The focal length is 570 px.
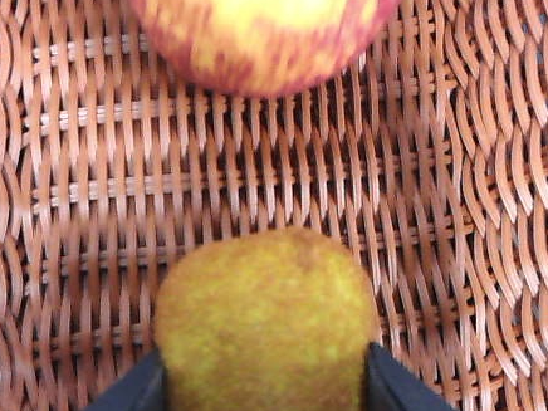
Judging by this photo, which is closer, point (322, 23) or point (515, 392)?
point (322, 23)

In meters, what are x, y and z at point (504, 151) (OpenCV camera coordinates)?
(0.065, -0.015, 0.163)

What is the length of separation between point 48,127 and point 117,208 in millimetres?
32

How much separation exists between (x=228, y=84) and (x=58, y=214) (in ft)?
0.210

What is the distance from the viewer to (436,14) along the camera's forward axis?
0.185 meters

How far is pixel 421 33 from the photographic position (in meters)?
0.183

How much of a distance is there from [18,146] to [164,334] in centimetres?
8.3

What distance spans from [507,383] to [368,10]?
108 mm

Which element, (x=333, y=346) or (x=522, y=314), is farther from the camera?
(x=522, y=314)

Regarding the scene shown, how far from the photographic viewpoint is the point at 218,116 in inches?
6.83

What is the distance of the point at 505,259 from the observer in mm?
161

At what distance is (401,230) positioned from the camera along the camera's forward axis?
0.558ft

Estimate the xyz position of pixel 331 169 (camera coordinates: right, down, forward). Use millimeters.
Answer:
(17, -11, 174)

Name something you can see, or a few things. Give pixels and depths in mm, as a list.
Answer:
- yellow-brown fruit (265, 368): 108 mm

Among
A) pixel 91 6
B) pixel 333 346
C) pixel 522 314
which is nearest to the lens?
pixel 333 346

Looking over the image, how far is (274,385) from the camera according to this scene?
0.352 feet

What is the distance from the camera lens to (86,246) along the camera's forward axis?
0.164 metres

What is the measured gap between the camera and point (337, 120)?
0.176 metres
